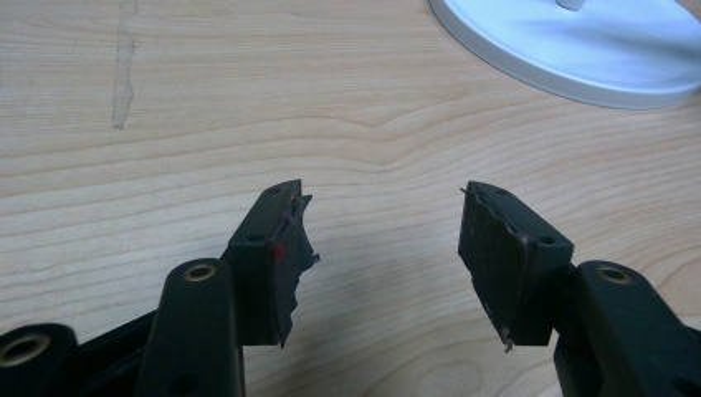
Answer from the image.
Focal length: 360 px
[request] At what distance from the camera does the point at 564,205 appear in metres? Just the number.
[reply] 0.171
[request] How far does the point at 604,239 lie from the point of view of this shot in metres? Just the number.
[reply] 0.163
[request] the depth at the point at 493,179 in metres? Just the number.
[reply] 0.176
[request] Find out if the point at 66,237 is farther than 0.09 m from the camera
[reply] yes
